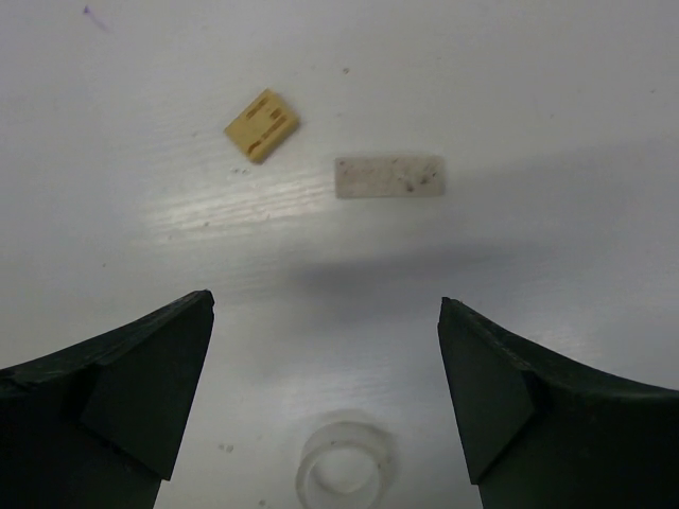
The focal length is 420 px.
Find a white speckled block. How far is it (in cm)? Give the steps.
Pixel: (397, 175)
Edge pixels: (335, 177), (443, 175)
Size in pixels = √((443 - 335)² + (177 - 175)²) = 108 px
True size ≈ 5.6 cm
Distance = focal length · true size / size in pixels = 420 · 5.6 / 108 = 21.8 cm
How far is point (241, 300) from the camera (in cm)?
23.2
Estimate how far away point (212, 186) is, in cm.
22.5
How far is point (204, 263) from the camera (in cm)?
23.0
